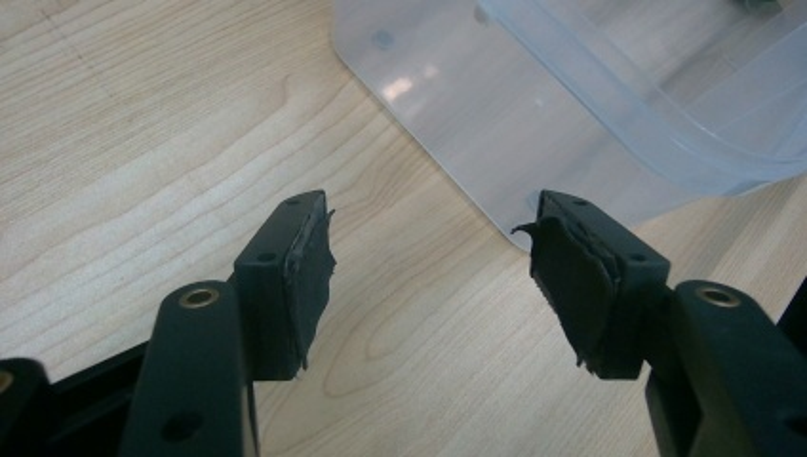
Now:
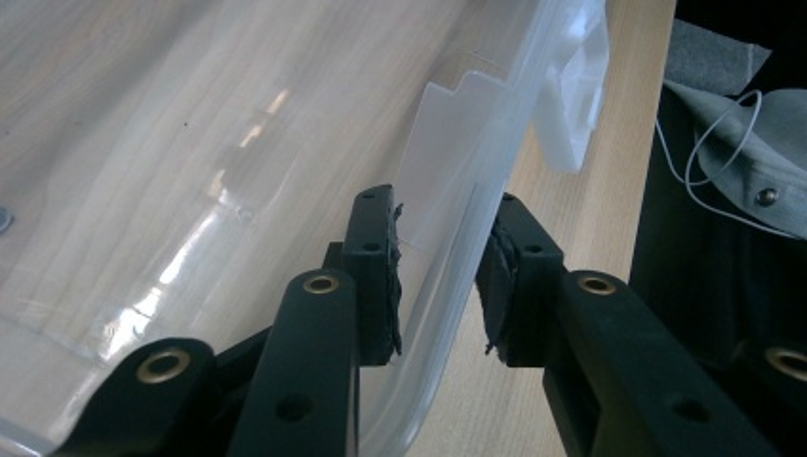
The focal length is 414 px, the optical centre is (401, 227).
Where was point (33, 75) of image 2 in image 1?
out of view
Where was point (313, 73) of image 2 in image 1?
[602, 27]
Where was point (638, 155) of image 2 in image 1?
out of view
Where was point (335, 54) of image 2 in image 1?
[622, 20]
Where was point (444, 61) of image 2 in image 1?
[702, 57]
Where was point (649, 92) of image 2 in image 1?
out of view
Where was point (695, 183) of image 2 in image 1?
out of view
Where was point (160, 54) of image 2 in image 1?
out of view
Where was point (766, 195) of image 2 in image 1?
out of view
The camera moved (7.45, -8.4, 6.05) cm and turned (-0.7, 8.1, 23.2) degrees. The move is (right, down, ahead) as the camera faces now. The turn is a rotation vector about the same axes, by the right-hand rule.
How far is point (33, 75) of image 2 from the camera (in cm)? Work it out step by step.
Match in image 1: out of view, so can't triangulate
Depth by eye ≈ 18.1 cm
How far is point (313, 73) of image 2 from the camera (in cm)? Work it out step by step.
Match in image 1: (602, 27)
Lens distortion: small
With the camera's turn undone = (602, 27) rotated by (0.7, -8.1, -23.2) degrees = (446, -20)
Parallax in x = 446 - 313 = 133 px
Pixels from centre = 446 - 401 = 45 px
Depth = (focal length × move right - pixels from centre × move ahead) / parallax = (414 × 7.45 - 45 × 6.05) / 133 = (3084.3 - 272.25) / 133 = 2812.05 / 133 = 21.1 cm
